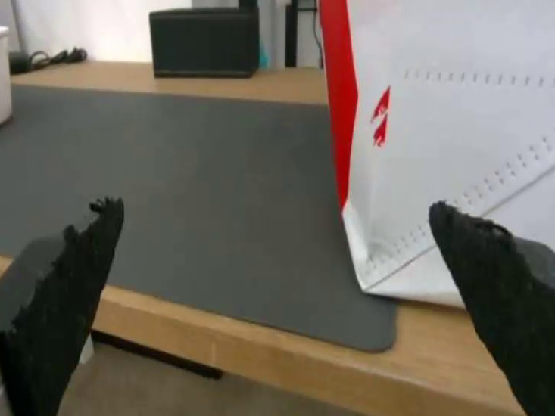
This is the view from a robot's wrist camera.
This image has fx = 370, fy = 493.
Distance (the bag at pixel column 412, row 166, pixel column 138, row 67): 80.4 cm
camera depth of the bag at pixel column 412, row 166: 21.6 cm
camera-to-pixel column 138, row 67 distance: 86.8 cm
camera proximity pixel column 537, row 339 vs pixel column 137, row 257: pixel column 537, row 339
pixel column 532, row 128 depth value: 19.2 cm
pixel column 362, row 35 camera depth: 21.0 cm
pixel column 449, row 45 distance to camera: 19.1 cm
pixel column 417, row 96 z-depth: 20.3 cm
